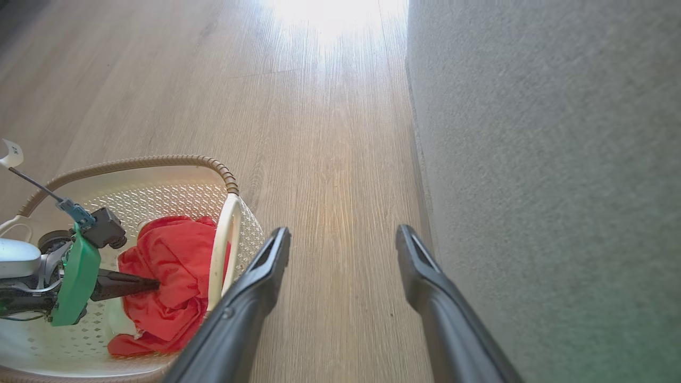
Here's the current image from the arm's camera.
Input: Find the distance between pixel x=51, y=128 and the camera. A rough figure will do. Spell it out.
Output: sixty-two centimetres
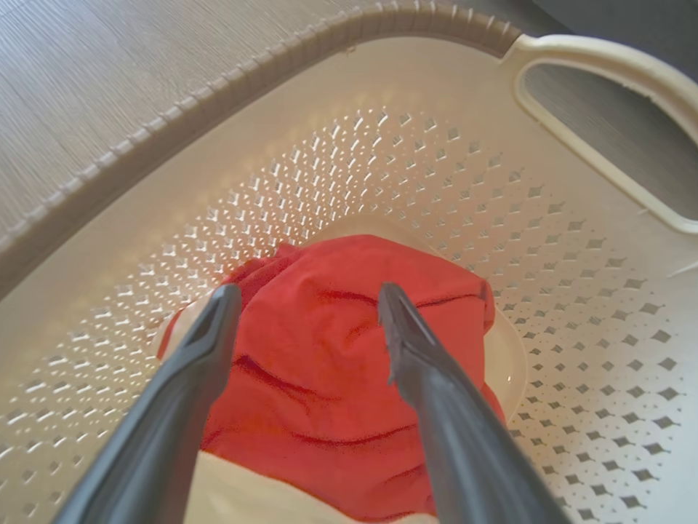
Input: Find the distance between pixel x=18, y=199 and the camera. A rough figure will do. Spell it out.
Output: twenty-four centimetres
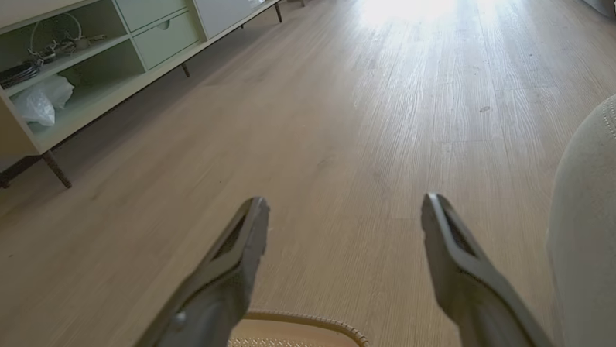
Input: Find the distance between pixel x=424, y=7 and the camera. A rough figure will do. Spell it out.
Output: two hundred two centimetres
